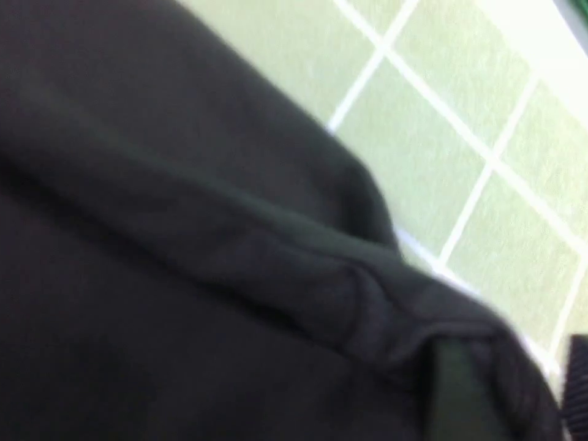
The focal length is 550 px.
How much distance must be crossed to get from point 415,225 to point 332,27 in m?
0.060

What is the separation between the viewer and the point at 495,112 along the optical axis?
6.99 inches

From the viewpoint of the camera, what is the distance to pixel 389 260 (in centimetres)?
13.1

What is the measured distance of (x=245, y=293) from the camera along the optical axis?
4.79 inches

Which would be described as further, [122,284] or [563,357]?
[563,357]

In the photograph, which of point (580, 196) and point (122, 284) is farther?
point (580, 196)

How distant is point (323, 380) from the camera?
126 mm

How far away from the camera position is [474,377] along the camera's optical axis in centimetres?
9.4

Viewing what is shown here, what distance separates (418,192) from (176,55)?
7.7 cm

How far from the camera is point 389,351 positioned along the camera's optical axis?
0.127m

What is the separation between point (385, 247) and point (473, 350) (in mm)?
43

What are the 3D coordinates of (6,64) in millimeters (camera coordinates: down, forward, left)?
(-30, 109, 55)

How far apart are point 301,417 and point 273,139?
0.064 meters

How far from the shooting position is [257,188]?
130 mm

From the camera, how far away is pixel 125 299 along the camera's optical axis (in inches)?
4.42

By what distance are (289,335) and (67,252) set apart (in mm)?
50

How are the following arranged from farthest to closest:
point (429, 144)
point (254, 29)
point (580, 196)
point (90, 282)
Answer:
point (580, 196), point (429, 144), point (254, 29), point (90, 282)

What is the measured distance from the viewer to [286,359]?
12.4 cm

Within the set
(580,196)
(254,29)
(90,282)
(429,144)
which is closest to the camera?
(90,282)

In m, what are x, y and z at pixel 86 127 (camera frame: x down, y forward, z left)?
(-0.018, 0.112, 0.041)

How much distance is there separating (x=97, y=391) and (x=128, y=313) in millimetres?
16

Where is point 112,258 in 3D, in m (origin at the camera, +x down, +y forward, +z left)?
(0.008, 0.113, 0.036)

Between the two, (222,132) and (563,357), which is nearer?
(222,132)
